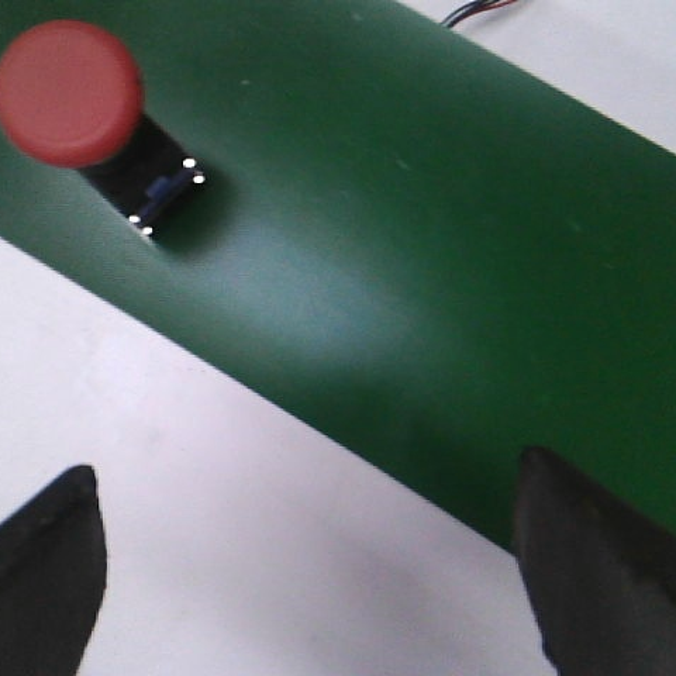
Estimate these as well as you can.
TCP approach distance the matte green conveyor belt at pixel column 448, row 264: 13.9 centimetres
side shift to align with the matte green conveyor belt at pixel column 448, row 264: Right by 4.8 centimetres
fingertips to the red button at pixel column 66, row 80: Left by 5.4 centimetres; up by 6.6 centimetres; forward by 6.2 centimetres
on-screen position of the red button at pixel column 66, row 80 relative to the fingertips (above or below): Above
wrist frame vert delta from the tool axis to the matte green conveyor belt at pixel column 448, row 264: Up by 0.4 centimetres
